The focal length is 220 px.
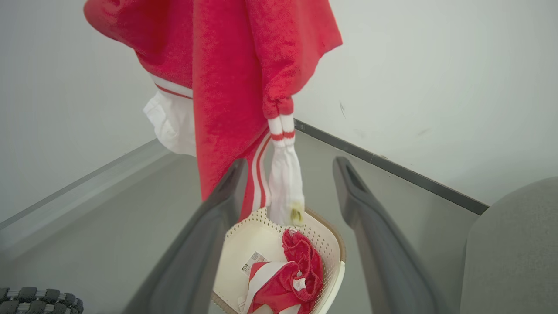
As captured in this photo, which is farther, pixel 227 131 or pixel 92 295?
pixel 92 295

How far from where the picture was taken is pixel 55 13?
46.1 centimetres

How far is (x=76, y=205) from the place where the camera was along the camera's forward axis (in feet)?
2.232

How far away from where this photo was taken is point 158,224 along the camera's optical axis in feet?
2.104

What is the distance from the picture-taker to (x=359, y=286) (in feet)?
1.775

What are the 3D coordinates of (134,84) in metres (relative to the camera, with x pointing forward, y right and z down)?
(0.658, -0.458, -0.282)

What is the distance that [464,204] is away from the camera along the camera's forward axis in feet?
2.306

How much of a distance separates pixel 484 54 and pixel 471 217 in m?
0.493

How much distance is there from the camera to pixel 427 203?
2.370 feet

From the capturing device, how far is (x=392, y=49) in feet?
1.940

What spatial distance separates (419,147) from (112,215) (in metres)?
1.007

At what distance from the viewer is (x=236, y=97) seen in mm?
121

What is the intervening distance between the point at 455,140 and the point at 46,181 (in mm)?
1220

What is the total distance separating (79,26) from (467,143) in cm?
108.8

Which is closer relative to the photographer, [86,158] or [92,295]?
[92,295]

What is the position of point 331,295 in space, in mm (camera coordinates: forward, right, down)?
(364, 88, 206)

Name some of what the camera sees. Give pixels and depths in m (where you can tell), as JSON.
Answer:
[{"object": "cream perforated basket", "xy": [335, 249], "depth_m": 0.464}, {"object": "lifted garment", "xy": [226, 66], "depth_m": 0.113}, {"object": "black wheel", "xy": [39, 299]}]

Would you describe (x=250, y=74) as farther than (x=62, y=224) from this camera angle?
No
